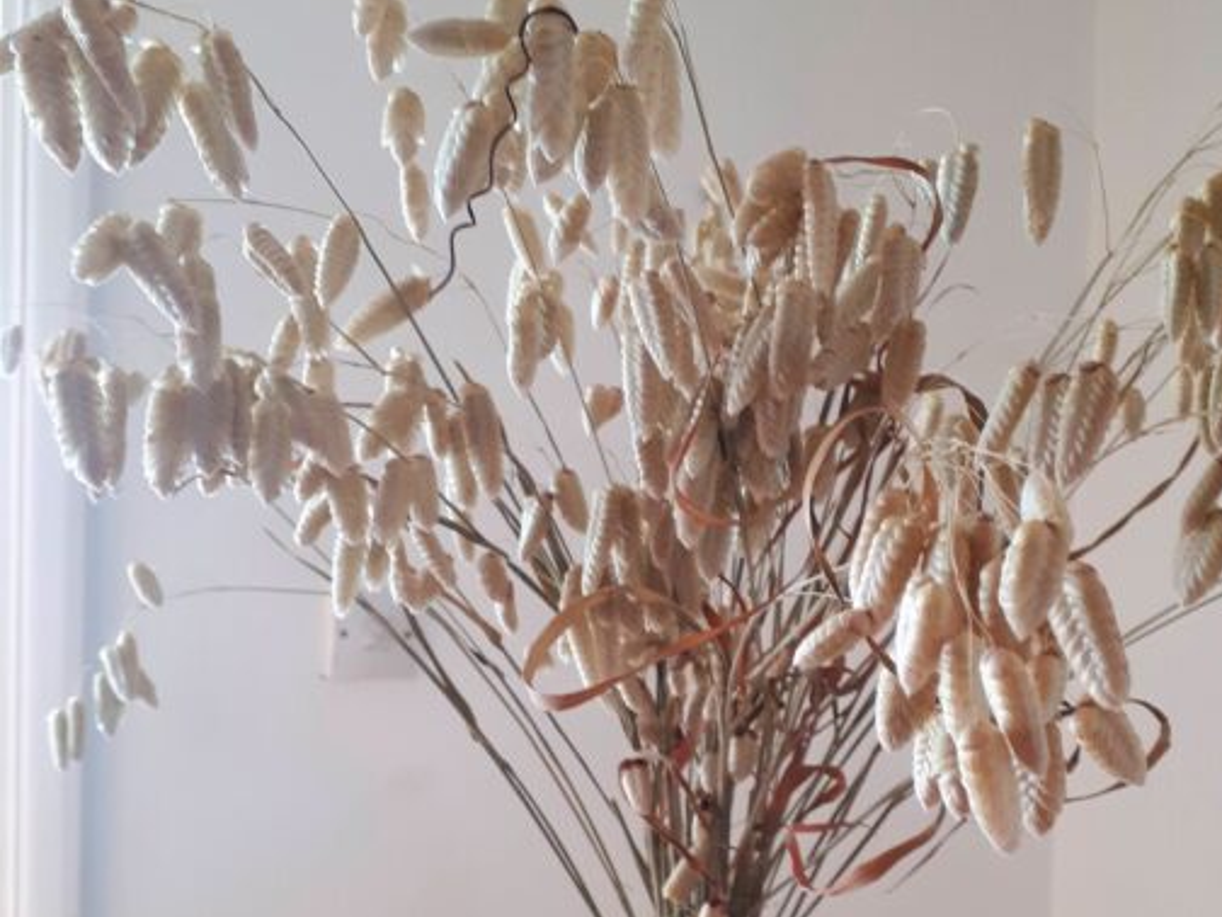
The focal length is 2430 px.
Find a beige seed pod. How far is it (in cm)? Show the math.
Location: (49, 88)
Edge pixels: (35, 23), (66, 168)
Size in the image = √((66 - 35)² + (168 - 23)²) = 148 px
True size ≈ 4.5 cm
Distance = focal length × true size / size in the image = 2430 × 4.5 / 148 = 73.9 cm
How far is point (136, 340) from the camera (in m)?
1.261
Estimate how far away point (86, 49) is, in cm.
73.5
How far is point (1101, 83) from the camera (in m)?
1.666
